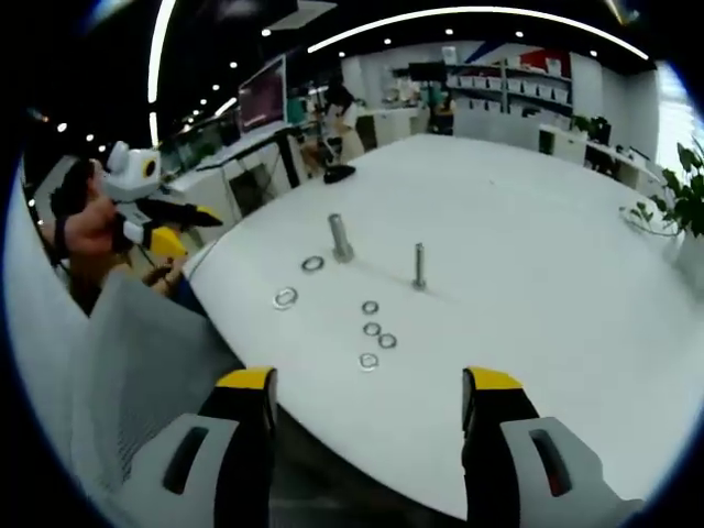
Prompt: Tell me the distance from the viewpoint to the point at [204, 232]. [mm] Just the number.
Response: 1902

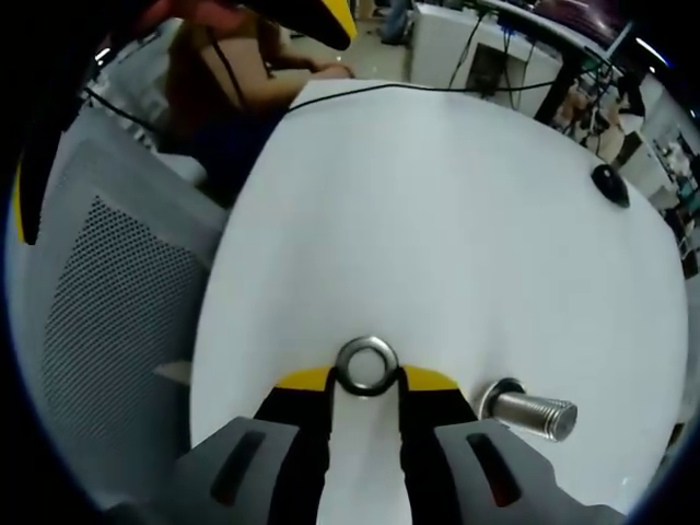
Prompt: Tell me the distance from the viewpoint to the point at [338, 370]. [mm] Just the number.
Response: 120

